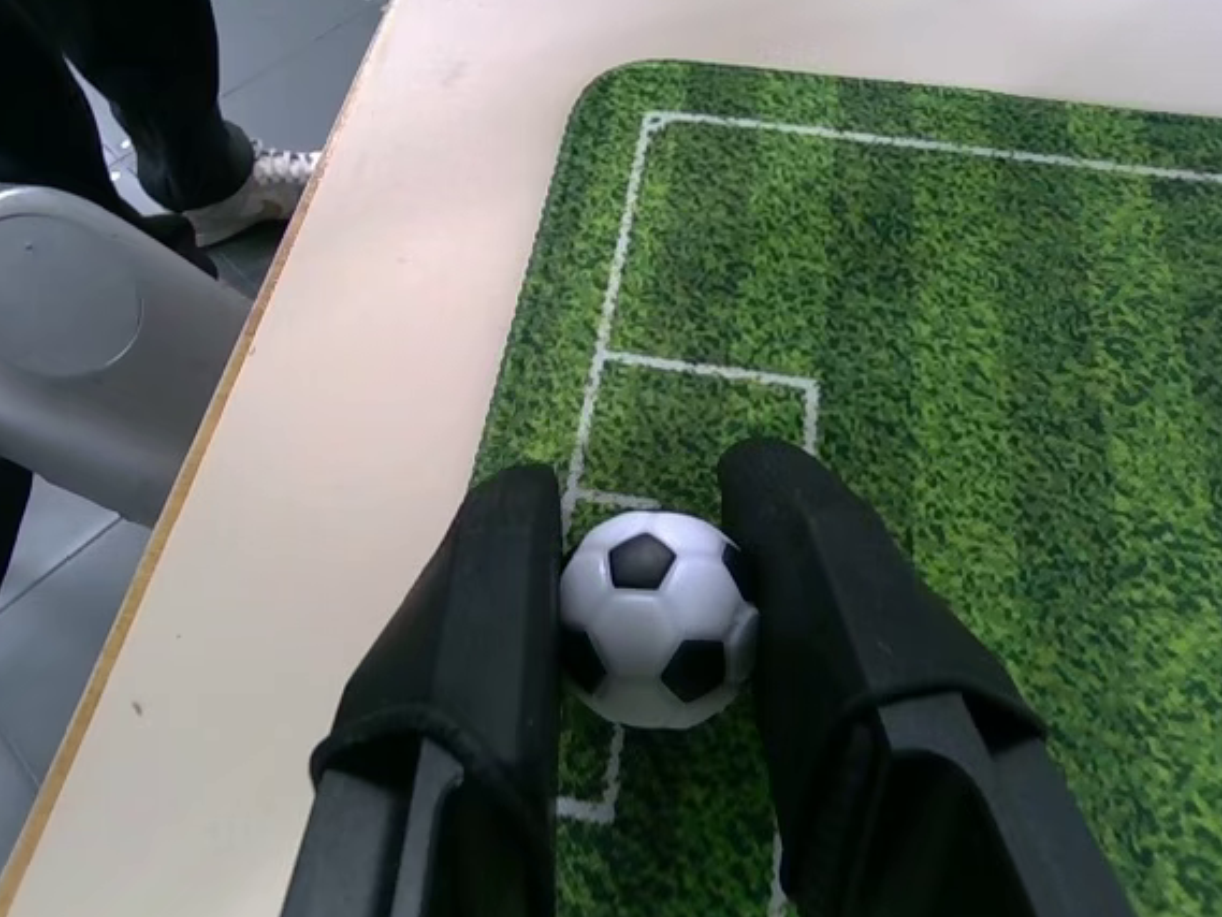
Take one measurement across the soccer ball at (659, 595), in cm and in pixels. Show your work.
Physical span ~ 2.0 cm
Endpoints: (659, 512), (659, 729)
Apparent span = 729 - 512 = 217 px
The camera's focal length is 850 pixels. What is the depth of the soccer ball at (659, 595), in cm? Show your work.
Depth = focal length * physical span / apparent span = 850 * 2.0 / 217 = 7.8 cm
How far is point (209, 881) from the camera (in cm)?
9.1
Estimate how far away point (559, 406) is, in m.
0.114
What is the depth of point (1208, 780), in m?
0.092
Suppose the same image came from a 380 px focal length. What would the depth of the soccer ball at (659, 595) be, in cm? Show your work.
Depth = focal length * physical span / apparent span = 380 * 2.0 / 217 = 3.5 cm
